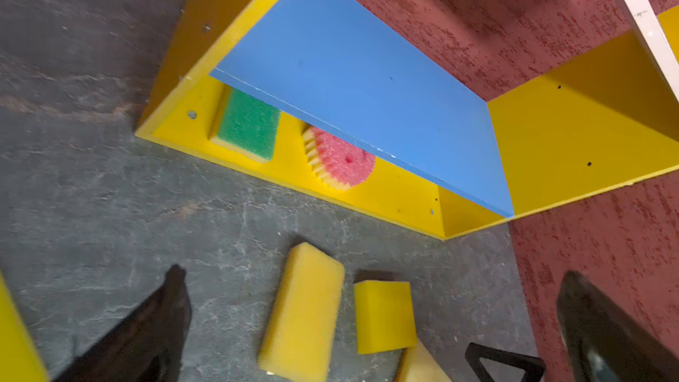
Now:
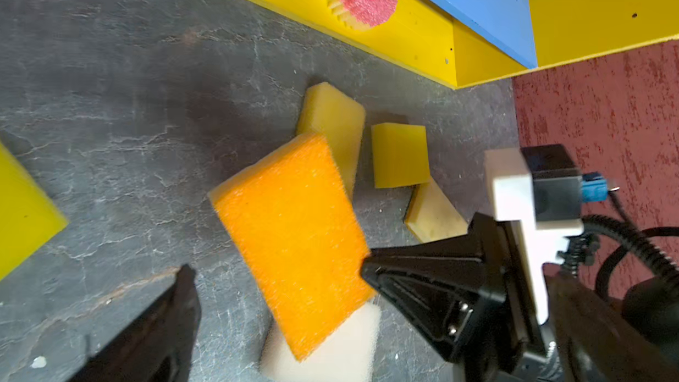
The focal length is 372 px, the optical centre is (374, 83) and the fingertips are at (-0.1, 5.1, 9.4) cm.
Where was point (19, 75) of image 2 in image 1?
[44, 252]
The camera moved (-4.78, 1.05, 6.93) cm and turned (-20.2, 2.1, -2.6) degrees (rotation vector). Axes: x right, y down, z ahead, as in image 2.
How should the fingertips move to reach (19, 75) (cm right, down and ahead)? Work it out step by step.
Match in image 1: (44, 252)
Lens distortion: small, but non-square pixels can throw off triangulation
Depth ≈ 22.8 cm
Right of the camera = (x - centre x) * depth / focal length = (19 - 374) * 22.8 / 372 = -21.8 cm
Down from the camera = (y - centre y) * depth / focal length = (75 - 83) * 22.8 / 372 = -0.5 cm
Offset = (right, down, depth) - fingertips = (-21.8, -0.5, 22.8) - (-0.1, 5.1, 9.4) = (-21.7, -5.6, 13.4) cm
Would the fingertips close on that exact spot? no
